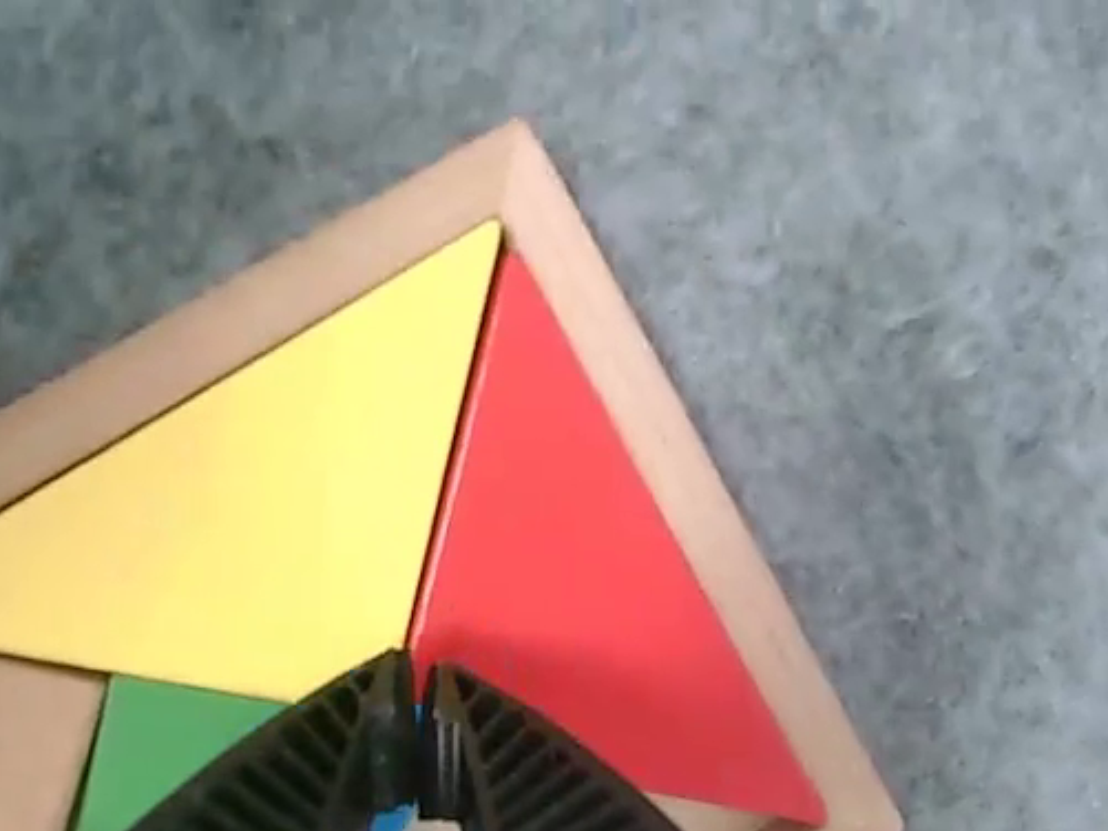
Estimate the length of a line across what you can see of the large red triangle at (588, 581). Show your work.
Actual size ≈ 3.7 cm
Opposite edges: (442, 662), (672, 535)
Apparent size = √((672 - 442)² + (662 - 535)²) = 263 px
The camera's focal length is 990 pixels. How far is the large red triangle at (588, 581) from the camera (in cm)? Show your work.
Depth = focal length · actual size / apparent size = 990 · 3.7 / 263 = 13.9 cm
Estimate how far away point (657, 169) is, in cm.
14.6
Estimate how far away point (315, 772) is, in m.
0.106
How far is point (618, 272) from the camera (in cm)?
14.7
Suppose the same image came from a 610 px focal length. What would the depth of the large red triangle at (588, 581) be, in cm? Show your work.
Depth = focal length · actual size / apparent size = 610 · 3.7 / 263 = 8.6 cm
